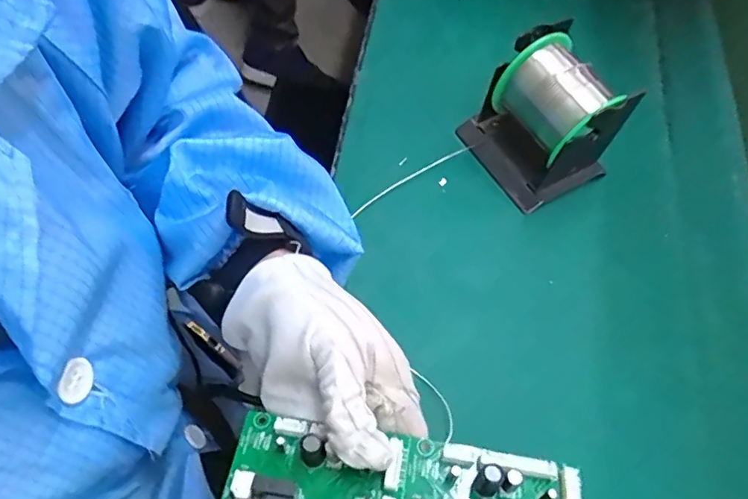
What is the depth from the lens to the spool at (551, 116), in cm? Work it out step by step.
Opposite edges: (520, 211), (642, 90)
Physical size across the view ≈ 12.5 cm
Size in the image = √((642 - 520)² + (211 - 90)²) = 172 px
Focal length ≈ 540 px
Depth = focal length · physical size / size in the image = 540 · 12.5 / 172 = 39.2 cm
